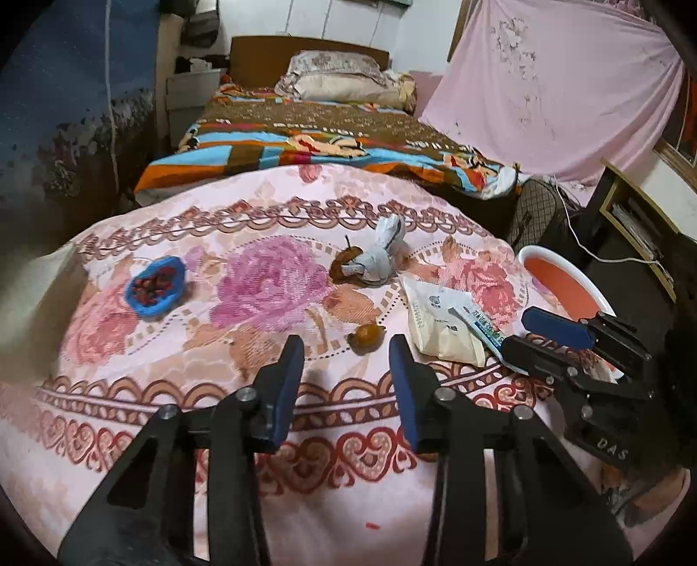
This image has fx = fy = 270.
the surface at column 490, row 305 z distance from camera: 19.0 centimeters.
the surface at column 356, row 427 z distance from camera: 11.5 centimeters.
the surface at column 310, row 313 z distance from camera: 15.3 centimeters.
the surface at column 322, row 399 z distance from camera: 12.1 centimeters.
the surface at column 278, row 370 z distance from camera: 9.1 centimeters.
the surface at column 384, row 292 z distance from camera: 18.0 centimeters.
